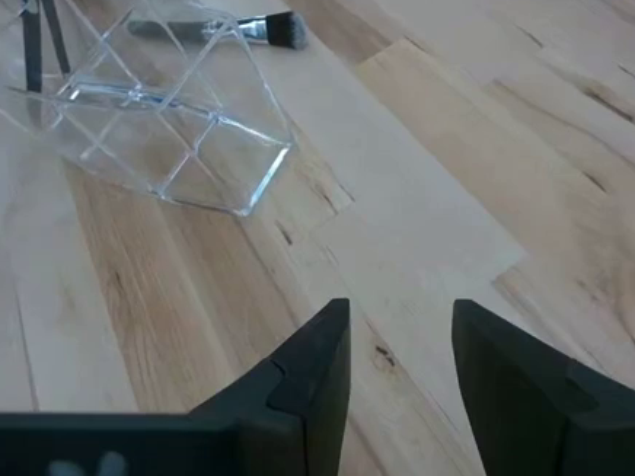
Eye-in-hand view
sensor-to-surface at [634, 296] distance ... 0.17 m
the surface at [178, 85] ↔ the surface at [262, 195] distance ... 0.11 m
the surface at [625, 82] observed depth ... 0.21 m
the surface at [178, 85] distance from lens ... 0.31 m
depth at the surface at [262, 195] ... 0.24 m
